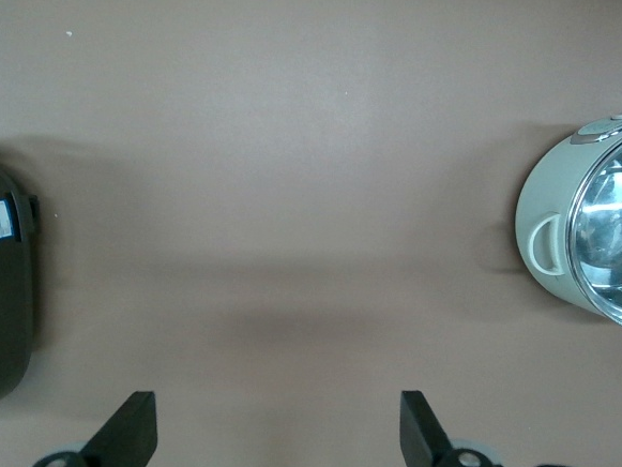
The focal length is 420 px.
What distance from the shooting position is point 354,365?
618mm

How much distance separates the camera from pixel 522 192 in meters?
0.559

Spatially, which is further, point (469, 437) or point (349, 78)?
point (469, 437)

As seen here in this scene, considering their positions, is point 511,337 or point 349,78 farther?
point 511,337

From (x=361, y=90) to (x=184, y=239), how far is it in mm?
319

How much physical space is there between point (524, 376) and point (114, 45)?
29.59 inches

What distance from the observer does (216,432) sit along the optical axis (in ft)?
2.069

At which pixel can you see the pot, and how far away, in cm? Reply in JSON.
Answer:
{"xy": [547, 240], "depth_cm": 48.2}

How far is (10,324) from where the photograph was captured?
0.506 metres

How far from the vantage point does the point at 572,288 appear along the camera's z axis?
19.03 inches

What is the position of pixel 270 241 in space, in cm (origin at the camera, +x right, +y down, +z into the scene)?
(-5.8, 1.2, 58.9)

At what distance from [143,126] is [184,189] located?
0.099 m

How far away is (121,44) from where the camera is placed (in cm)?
54.8

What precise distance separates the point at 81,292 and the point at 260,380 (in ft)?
0.962

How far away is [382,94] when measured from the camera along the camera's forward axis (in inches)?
22.15

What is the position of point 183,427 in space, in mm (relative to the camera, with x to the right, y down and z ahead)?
(-197, 301, 629)

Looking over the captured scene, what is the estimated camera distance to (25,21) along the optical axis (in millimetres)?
542

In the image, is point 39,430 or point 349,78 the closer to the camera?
point 349,78
